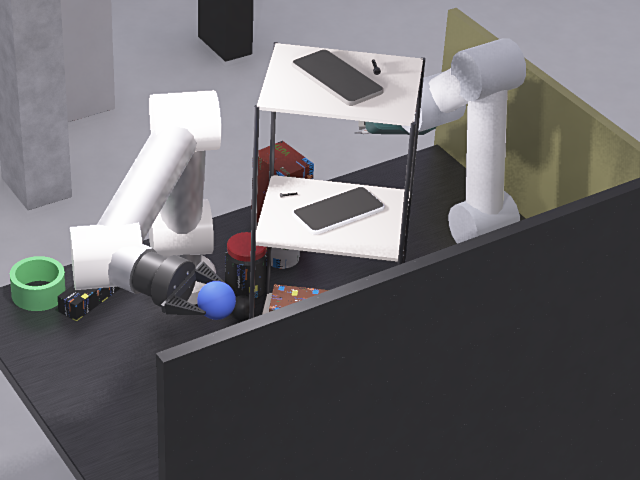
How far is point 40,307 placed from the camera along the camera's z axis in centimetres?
279.6

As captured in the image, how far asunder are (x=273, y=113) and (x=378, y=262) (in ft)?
1.479

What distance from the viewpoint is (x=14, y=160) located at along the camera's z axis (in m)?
4.368

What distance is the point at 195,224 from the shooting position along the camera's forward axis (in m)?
2.746

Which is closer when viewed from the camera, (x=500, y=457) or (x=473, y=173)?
(x=500, y=457)

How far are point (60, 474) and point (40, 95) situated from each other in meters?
1.100

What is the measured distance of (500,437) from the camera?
8.241 ft

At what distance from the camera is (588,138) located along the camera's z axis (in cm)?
284.6

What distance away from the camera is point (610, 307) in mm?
2483

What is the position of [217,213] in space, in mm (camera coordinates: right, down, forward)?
(-284, -73, 4434)

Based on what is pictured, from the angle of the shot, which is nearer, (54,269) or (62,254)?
(54,269)

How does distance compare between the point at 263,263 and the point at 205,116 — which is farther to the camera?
the point at 263,263

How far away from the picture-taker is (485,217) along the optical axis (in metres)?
2.815

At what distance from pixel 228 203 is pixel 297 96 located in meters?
2.062

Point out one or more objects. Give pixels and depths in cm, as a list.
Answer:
- ball (242, 307): 277.8 cm

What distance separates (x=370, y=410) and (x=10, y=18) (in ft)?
6.947

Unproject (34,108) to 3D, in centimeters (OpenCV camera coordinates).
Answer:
(-75.4, -34.7, 422.7)

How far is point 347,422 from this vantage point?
227.4 centimetres
